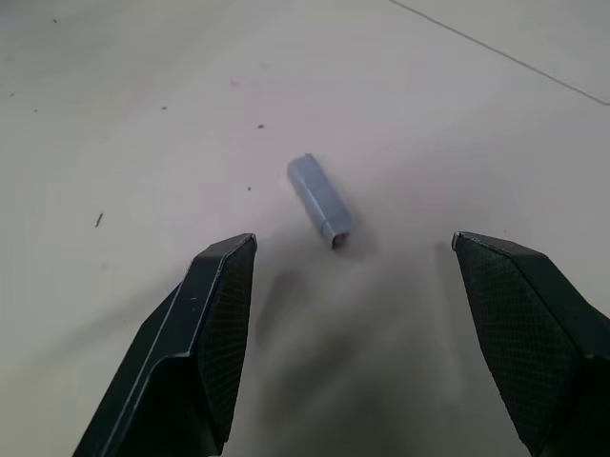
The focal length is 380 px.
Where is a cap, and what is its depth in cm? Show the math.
Location: (321, 199)
Endpoints: (306, 209), (336, 191)
Span in pixels = √((336 - 306)² + (209 - 191)²) = 35 px
Real span ≈ 1.2 cm
Distance from the camera = focal length · real span / span in pixels = 380 · 1.2 / 35 = 13.0 cm
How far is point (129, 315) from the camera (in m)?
0.108
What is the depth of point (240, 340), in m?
0.080
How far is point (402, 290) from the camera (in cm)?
11.2
